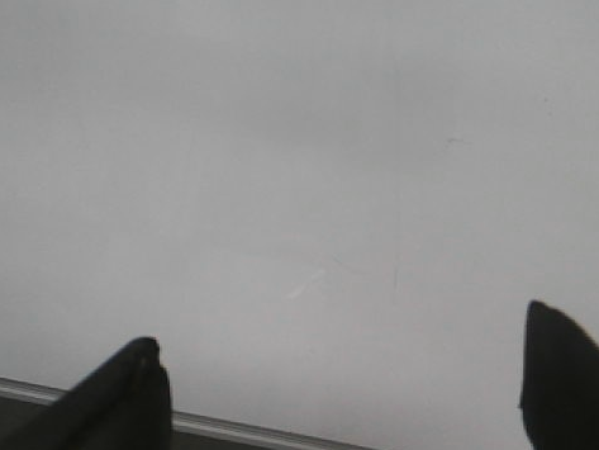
> Which is farther from the spot the photo was taken from, point (513, 346) or point (104, 449)?
Point (513, 346)
> Measured from the camera, is point (29, 65) farther than point (522, 70)?
Yes
> Less than 30 in between the lens and point (280, 373)?
Yes
> the depth at point (593, 1)?
12.2 in
> how far away is point (565, 33) from the camera in this shot
12.6 in
